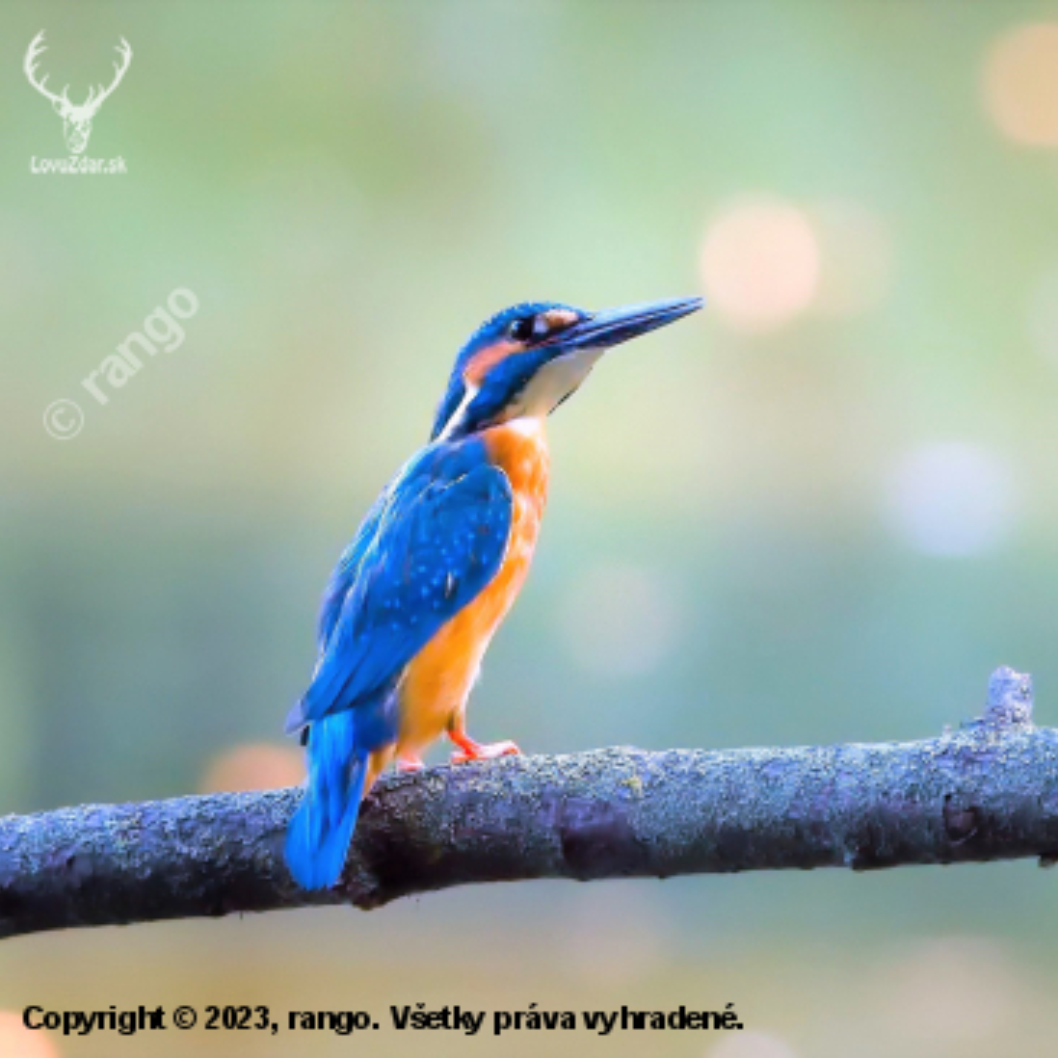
the kingfisher bird distance to camera - 18.0 in
